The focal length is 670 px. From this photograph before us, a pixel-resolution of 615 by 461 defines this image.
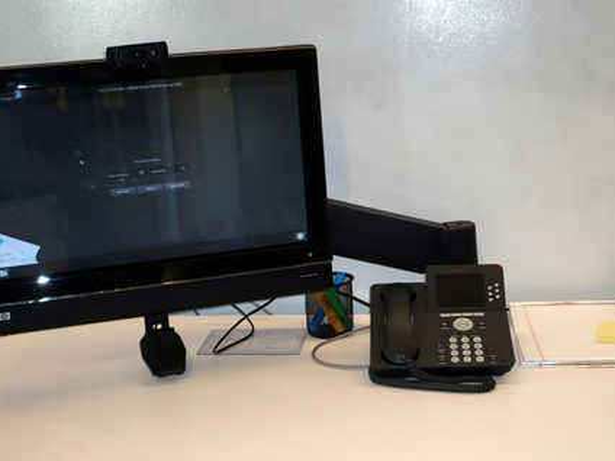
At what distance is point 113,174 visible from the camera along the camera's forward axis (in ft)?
3.71

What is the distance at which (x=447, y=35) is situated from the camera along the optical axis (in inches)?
55.6

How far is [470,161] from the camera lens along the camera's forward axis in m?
1.47

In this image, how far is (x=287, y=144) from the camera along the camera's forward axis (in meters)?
1.18

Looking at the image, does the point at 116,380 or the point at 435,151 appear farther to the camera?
the point at 435,151

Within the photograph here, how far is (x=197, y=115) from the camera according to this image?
114cm

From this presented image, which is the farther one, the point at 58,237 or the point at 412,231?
the point at 412,231

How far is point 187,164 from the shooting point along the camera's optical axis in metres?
1.15

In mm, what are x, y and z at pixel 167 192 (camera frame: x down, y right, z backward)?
(-65, -236, -1151)

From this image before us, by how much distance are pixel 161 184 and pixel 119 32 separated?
0.54 meters

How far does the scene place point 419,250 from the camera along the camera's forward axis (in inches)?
53.0

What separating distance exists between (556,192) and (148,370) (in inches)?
36.6

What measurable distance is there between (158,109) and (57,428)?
1.73ft

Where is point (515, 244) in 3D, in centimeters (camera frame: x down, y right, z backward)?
(3, 47, -149)

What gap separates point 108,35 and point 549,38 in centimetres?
96

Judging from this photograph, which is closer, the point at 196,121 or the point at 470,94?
the point at 196,121

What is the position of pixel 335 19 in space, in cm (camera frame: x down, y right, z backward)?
(-45, 6, -144)

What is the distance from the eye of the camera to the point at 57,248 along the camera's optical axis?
114 centimetres

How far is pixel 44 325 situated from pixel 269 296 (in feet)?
1.24

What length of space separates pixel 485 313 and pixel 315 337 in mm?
356

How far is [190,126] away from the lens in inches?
44.9
